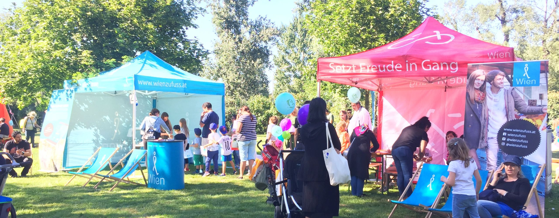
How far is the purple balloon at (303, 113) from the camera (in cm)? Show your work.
Edges: (304, 104), (301, 125)
True span ≈ 23.4 cm
Apparent span = √((304 - 301)² + (125 - 104)²) = 21 px
Focal length ≈ 400 px
Depth = focal length × true span / apparent span = 400 × 23.4 / 21 = 445.7 cm
